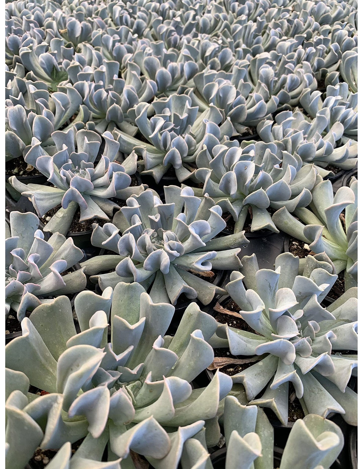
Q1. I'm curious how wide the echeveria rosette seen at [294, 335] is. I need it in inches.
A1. My estimate is 5.5 inches.

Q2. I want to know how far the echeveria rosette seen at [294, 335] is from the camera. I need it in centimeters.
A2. 41.3 centimeters or so.

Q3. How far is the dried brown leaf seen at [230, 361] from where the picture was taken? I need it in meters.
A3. Maybe 0.452 meters.

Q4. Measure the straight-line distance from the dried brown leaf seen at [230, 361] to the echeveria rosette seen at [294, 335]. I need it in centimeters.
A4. 6.6 centimeters

